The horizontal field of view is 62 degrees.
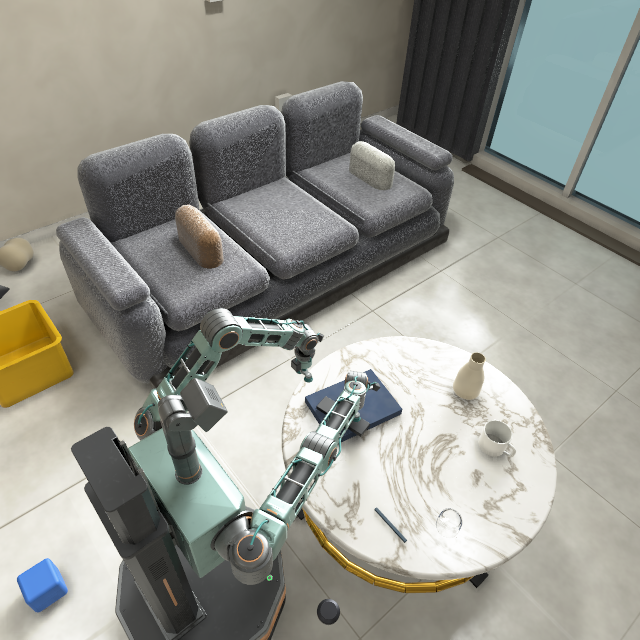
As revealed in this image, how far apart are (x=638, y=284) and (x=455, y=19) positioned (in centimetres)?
225.8

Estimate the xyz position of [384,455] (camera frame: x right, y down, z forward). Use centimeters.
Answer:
(22.9, 48.2, 188.8)

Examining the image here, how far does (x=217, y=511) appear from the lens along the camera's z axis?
1.296m

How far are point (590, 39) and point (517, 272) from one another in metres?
1.528

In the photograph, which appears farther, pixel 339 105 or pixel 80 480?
pixel 339 105

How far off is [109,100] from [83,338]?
147.9cm

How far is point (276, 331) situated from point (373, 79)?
368.6 cm

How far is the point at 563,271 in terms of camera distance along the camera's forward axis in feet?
11.234

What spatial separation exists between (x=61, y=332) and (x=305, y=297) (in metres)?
1.339

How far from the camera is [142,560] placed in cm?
123.9

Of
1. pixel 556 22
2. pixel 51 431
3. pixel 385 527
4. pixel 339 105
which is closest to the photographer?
pixel 385 527

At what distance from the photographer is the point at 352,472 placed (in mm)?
1836

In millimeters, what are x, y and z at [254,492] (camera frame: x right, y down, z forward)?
(-281, 741, 2279)

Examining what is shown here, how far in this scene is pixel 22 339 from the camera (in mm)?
2762

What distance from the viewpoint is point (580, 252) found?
11.727 feet

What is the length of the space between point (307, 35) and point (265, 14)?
1.352 feet

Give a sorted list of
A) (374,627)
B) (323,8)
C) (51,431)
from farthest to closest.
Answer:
(323,8) > (51,431) > (374,627)

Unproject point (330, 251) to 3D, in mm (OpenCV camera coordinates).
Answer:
(57, -371, 2875)

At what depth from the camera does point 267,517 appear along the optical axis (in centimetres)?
133.0

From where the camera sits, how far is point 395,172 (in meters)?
3.387

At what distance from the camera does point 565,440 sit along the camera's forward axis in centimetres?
252.5

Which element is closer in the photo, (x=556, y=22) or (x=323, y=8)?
(x=556, y=22)
